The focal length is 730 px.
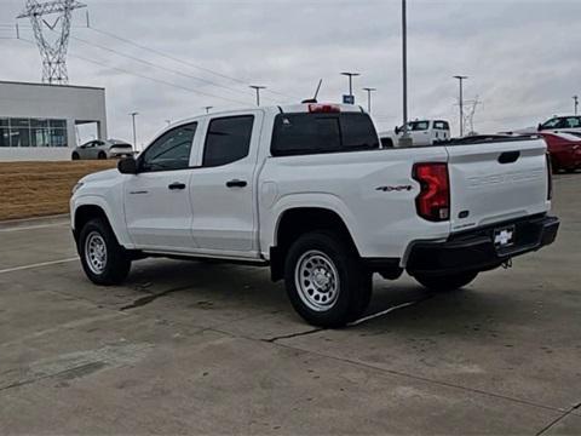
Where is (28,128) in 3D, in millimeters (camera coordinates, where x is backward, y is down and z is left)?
(-63284, -7683, 22616)

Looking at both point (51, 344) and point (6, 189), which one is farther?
point (6, 189)

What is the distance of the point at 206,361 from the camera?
212 inches

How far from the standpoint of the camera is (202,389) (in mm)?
4767

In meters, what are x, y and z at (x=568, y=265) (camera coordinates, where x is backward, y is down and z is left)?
(-8.49, 0.57, -3.28)

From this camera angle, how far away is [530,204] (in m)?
6.17

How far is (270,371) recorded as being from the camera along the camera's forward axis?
508 cm

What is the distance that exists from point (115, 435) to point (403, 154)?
9.16 feet

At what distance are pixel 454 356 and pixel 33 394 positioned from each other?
2912mm

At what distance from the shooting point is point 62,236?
14.1 m

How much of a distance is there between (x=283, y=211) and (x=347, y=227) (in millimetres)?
722

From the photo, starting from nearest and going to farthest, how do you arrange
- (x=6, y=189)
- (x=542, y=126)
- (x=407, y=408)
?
(x=407, y=408) < (x=6, y=189) < (x=542, y=126)

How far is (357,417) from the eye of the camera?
4171 millimetres

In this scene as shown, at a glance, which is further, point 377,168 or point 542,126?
point 542,126

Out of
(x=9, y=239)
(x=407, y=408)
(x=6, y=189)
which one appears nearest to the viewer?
(x=407, y=408)

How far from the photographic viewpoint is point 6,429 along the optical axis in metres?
4.26

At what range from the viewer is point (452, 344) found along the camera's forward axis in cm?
554

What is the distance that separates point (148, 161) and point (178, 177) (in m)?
0.69

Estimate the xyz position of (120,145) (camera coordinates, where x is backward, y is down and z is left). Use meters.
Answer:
(-46.02, -4.54, 10.71)

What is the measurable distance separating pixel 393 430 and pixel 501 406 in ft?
2.38

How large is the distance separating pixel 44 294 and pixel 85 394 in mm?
3735

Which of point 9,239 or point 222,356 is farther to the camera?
point 9,239

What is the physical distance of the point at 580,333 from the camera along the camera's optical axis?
566 centimetres
